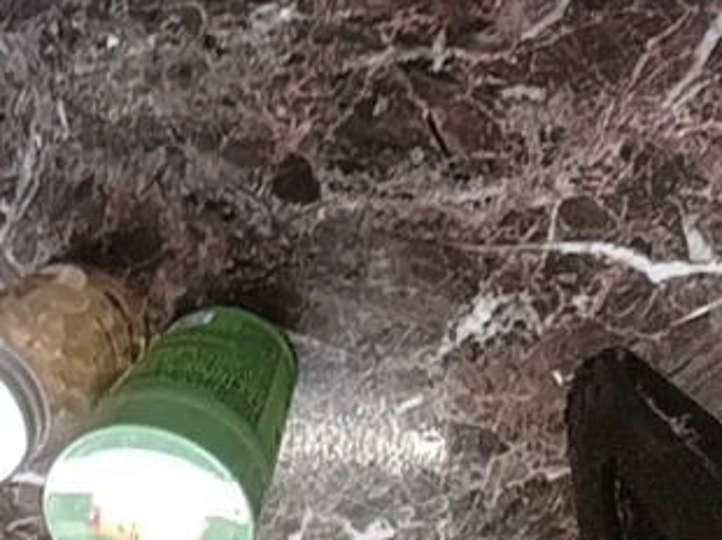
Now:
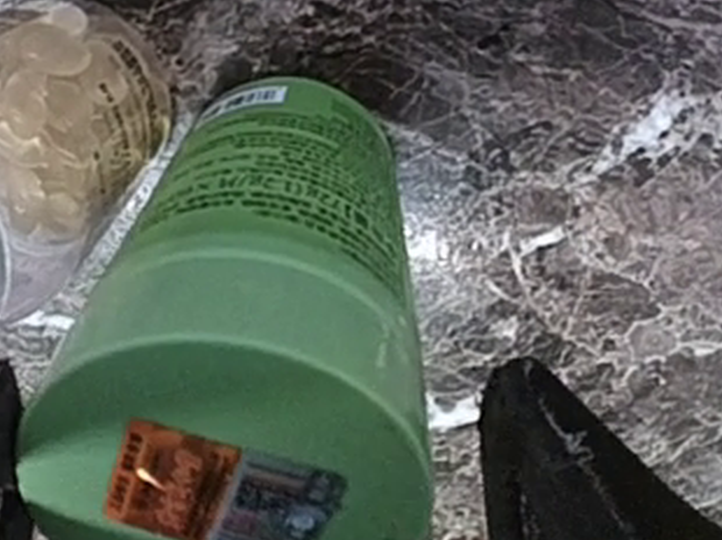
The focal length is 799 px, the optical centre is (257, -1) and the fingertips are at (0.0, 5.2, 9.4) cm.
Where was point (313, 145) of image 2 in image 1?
[219, 346]
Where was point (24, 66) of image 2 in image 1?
[48, 308]
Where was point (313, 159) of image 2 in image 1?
[220, 354]
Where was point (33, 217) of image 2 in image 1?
[59, 403]
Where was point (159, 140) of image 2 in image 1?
[137, 352]
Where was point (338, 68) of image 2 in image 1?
[253, 300]
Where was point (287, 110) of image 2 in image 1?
[210, 327]
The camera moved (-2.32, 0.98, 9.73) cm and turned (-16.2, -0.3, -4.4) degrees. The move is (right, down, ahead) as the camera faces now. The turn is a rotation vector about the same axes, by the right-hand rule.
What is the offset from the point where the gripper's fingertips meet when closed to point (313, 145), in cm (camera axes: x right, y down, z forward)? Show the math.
In image 1: (219, 346)
Lens distortion: noticeable, but triangulation still works here
Without the rotation = (219, 346) rotated by (16.2, 0.3, 4.4) degrees = (210, 98)
Disparity in x = 210 − 313 = -103 px
Pixels from centre = 210 − 257 = -47 px
Depth = (focal length × move right − pixels from centre × move ahead) / disparity = (799 × (-2.32) − (-47) × 9.73) / (-103) = (-1853.68 − (-457.31)) / (-103) = -1396.37 / (-103) = 13.6 cm
Right of the camera = (x − centre x) × depth / focal length = (313 − 257) × 13.6 / 799 = 1.0 cm
Down from the camera = (y − centre y) × depth / focal length = (145 − (-1)) × 13.6 / 799 = 2.5 cm
From the fingertips = (right, down, depth) − fingertips = (1.0, 2.5, 13.6) − (0.0, 5.2, 9.4) = (1.0, -2.7, 4.2) cm
Between the fingers? no
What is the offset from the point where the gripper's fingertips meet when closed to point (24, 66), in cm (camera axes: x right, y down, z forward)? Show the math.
In image 1: (48, 308)
Lens distortion: too large to triangulate
Estimated depth ≈ 13.2 cm
Right of the camera ≈ -4.0 cm
Down from the camera ≈ 1.1 cm
From the fingertips = (right, down, depth) − fingertips = (-4.0, 1.1, 13.2) − (0.0, 5.2, 9.4) = (-4.0, -4.1, 3.8) cm
Between the fingers? no
